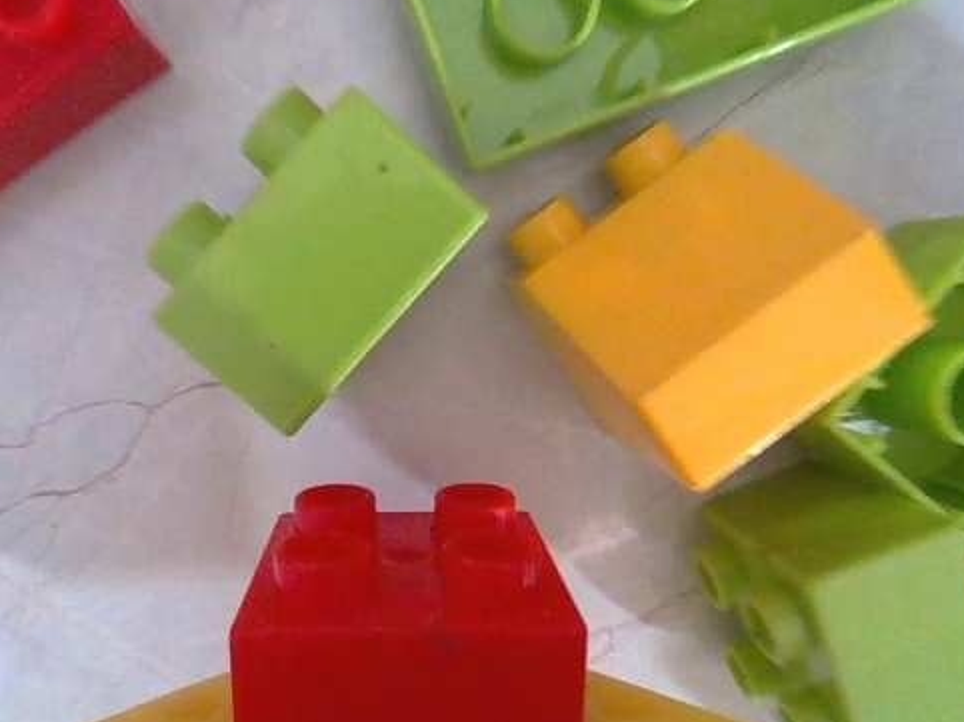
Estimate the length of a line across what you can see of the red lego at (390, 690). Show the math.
True size ≈ 3.0 cm
Edge pixels: (233, 690), (583, 690)
Apparent size = 583 - 233 = 350 px
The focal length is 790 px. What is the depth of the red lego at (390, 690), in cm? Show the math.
Distance from the camera = focal length * true size / apparent size = 790 * 3.0 / 350 = 6.8 cm
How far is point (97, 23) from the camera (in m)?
0.086
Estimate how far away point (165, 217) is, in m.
0.108
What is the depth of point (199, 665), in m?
0.120
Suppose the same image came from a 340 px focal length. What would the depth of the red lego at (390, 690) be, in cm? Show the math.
Distance from the camera = focal length * true size / apparent size = 340 * 3.0 / 350 = 2.9 cm
